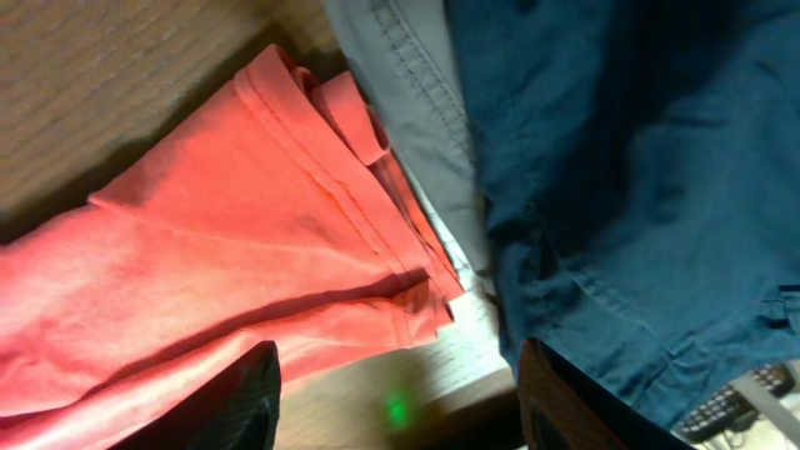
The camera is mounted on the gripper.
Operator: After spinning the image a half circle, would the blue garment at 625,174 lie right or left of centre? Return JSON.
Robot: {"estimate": "left"}
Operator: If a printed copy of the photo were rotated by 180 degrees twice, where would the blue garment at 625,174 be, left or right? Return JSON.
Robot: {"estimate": "right"}
